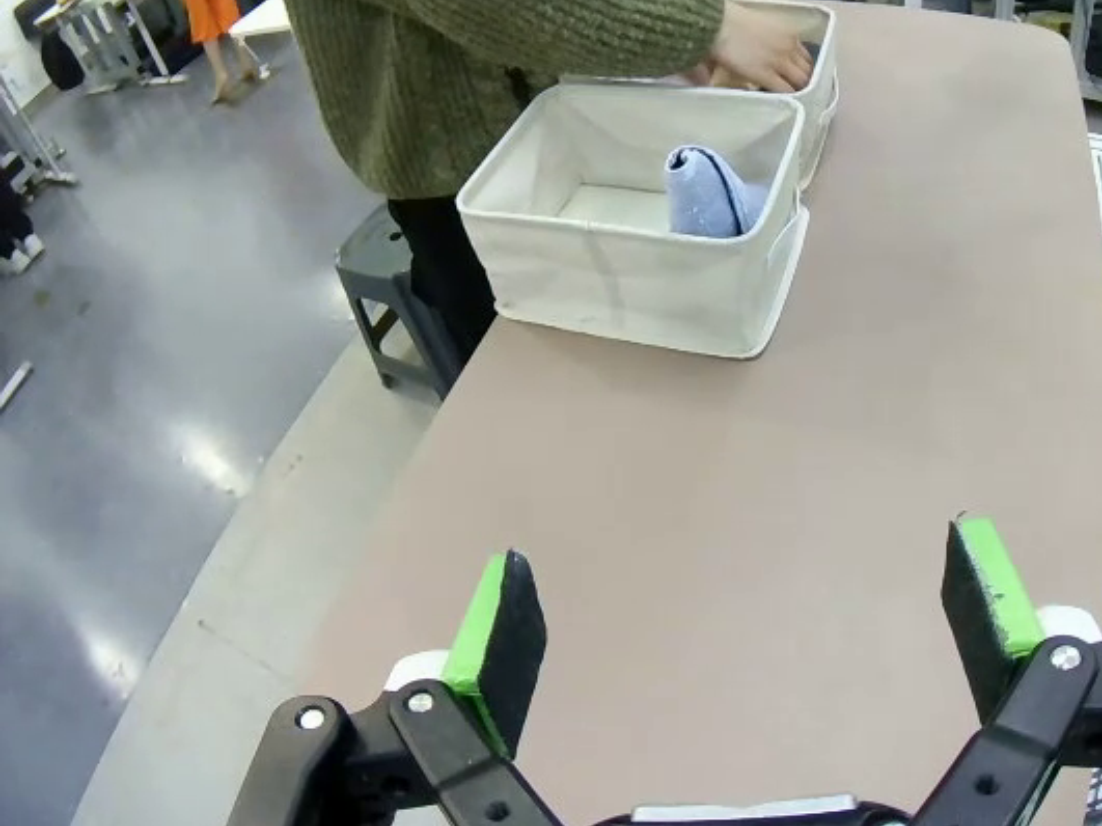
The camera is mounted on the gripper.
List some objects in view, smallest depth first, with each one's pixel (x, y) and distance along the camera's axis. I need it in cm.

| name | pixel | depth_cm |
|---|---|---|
| blue folded cloth | [706, 198] | 58.2 |
| white fabric storage bin | [565, 218] | 82.0 |
| gray plastic stool | [374, 262] | 160.5 |

